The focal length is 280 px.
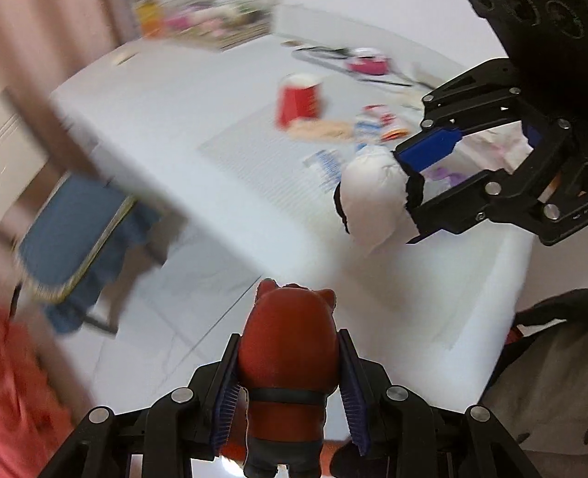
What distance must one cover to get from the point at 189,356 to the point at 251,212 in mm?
772

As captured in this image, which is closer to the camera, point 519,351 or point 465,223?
point 465,223

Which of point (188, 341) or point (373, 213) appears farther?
point (188, 341)

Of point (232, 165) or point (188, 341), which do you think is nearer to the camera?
point (232, 165)

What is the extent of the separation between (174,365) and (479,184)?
1.036 meters

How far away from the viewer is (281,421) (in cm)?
7.8

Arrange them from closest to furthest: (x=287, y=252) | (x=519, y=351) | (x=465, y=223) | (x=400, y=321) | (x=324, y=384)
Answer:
(x=324, y=384) → (x=465, y=223) → (x=400, y=321) → (x=287, y=252) → (x=519, y=351)

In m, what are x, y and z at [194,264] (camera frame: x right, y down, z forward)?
(-0.396, 0.097, 1.074)

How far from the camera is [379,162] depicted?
12.2 centimetres

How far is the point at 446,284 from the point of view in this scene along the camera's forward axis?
1.021ft

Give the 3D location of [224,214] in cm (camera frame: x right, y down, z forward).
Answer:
(-8.7, -3.1, 34.9)

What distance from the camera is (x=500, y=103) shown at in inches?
4.68

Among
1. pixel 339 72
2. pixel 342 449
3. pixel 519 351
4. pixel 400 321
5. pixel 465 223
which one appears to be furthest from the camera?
pixel 342 449

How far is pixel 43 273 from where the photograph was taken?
597 mm

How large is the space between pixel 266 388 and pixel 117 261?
884 millimetres

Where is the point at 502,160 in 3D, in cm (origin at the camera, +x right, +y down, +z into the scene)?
(37.7, -15.7, 40.1)

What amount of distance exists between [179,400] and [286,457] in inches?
1.57

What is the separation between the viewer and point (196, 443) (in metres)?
0.056

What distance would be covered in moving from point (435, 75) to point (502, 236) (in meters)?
0.391

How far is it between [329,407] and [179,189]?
826 millimetres

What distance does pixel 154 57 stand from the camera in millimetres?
639

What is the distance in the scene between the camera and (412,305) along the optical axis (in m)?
0.297

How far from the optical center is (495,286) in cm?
31.2
